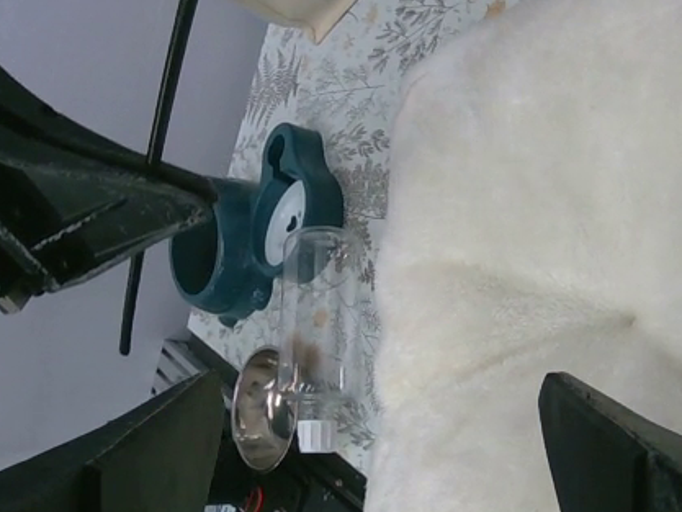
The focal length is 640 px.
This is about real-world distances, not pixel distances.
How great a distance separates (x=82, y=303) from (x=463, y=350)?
627 millimetres

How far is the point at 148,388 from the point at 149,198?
0.674 m

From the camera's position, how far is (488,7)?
51.2 centimetres

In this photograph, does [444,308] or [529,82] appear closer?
[529,82]

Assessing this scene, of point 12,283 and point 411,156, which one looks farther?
point 411,156

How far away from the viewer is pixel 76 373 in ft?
2.750

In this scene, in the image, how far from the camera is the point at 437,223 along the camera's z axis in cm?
34.3

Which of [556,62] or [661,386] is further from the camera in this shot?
[556,62]

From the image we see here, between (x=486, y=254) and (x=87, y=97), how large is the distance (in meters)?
0.615

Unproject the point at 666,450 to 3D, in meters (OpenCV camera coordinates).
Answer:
(0.048, 0.028, 0.089)

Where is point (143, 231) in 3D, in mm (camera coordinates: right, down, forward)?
(-87, -10, 292)

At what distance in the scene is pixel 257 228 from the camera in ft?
2.241

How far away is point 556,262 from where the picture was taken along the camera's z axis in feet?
1.006

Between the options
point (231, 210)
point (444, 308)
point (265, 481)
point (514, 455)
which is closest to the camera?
point (514, 455)

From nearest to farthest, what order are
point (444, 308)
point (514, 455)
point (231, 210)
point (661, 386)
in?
point (661, 386), point (514, 455), point (444, 308), point (231, 210)

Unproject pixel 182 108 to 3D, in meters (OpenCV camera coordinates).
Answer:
(-0.200, -0.185, 0.842)

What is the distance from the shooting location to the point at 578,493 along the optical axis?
0.115m

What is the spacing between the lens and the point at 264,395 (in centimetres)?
62.6

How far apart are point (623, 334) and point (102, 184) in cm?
24.5

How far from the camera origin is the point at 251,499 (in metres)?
0.626

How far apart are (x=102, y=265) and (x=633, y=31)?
0.251 m

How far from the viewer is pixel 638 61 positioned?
0.258m

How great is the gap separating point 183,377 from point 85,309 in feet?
0.491
